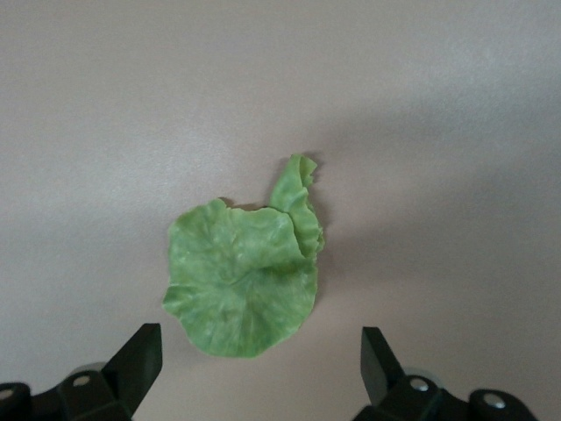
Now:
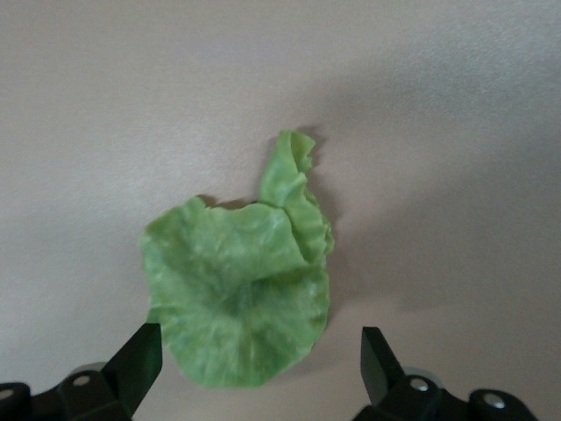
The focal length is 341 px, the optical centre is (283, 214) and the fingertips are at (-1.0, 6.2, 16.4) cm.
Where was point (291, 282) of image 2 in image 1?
[288, 272]
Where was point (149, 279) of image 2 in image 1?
[173, 261]
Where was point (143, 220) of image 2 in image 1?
[172, 213]
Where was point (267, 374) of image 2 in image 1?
[261, 347]
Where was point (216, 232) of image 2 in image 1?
[233, 228]
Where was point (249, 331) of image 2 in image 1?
[251, 309]
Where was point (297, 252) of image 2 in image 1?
[297, 247]
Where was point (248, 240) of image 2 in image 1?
[258, 236]
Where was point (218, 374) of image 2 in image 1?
[222, 344]
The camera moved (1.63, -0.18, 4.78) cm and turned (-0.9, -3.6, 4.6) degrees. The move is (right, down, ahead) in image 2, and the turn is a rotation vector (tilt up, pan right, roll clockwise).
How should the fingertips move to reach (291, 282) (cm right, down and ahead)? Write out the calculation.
In image 1: (288, 272)
Lens distortion: small
Corrected for the turn = (288, 272) rotated by (0.9, 3.6, -4.6) degrees = (314, 265)
Parallax in x = 314 - 291 = 23 px
Pixels from centre = 314 - 283 = 31 px
Depth = (focal length * move right - pixels from centre * move ahead) / parallax = (341 * 1.63 - 31 * 4.78) / 23 = (555.83 - 148.18) / 23 = 407.65 / 23 = 17.7 cm
Right of the camera = (x - centre x) * depth / focal length = (291 - 283) * 17.7 / 341 = 0.4 cm
Down from the camera = (y - centre y) * depth / focal length = (282 - 214) * 17.7 / 341 = 3.5 cm
Offset = (right, down, depth) - fingertips = (0.4, 3.5, 17.7) - (-1.0, 6.2, 16.4) = (1.4, -2.7, 1.3) cm
If I closed now, would that point be between the fingertips? no
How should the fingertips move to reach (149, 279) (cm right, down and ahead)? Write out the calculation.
In image 1: (173, 261)
Lens distortion: small
Corrected for the turn = (173, 261) rotated by (0.9, 3.6, -4.6) degrees = (200, 262)
Parallax in x = 200 - 149 = 51 px
Pixels from centre = 200 - 283 = -83 px
Depth = (focal length * move right - pixels from centre * move ahead) / parallax = (341 * 1.63 - (-83) * 4.78) / 51 = (555.83 - (-396.74)) / 51 = 952.57 / 51 = 18.7 cm
Right of the camera = (x - centre x) * depth / focal length = (149 - 283) * 18.7 / 341 = -7.3 cm
Down from the camera = (y - centre y) * depth / focal length = (279 - 214) * 18.7 / 341 = 3.6 cm
Offset = (right, down, depth) - fingertips = (-7.3, 3.6, 18.7) - (-1.0, 6.2, 16.4) = (-6.3, -2.6, 2.3) cm
If I closed now, would that point be between the fingertips? no
